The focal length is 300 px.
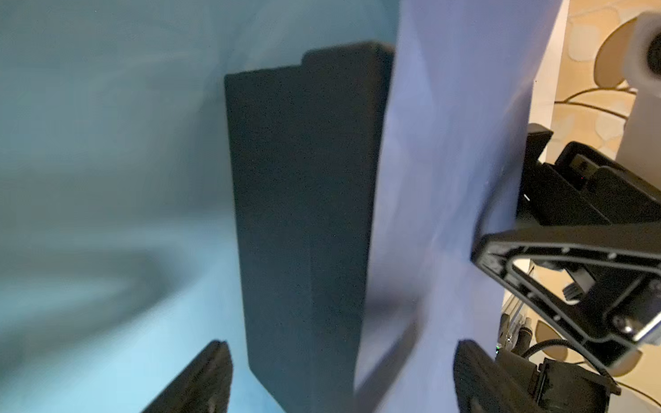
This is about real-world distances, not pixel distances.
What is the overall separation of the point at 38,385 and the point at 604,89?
0.776m

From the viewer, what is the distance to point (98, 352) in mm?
106

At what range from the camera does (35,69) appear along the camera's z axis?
79mm

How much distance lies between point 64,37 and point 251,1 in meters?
0.061

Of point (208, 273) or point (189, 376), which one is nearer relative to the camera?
point (189, 376)

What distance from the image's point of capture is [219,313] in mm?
134

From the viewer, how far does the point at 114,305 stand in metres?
0.106

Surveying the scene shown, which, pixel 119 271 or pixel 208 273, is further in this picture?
pixel 208 273

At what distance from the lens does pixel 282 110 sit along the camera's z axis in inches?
3.58

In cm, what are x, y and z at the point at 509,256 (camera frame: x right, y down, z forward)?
(8.5, 2.1, 13.8)

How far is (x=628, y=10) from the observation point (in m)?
0.474

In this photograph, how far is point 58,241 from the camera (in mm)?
92

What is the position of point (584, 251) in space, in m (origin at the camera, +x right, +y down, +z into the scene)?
(0.118, 0.019, 0.134)

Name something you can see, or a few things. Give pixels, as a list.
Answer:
- stiff gift box (302, 198)

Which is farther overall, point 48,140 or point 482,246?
point 482,246

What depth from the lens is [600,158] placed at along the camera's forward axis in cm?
18.8

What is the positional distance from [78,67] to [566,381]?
0.548m

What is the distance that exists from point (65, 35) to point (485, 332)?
0.208 meters
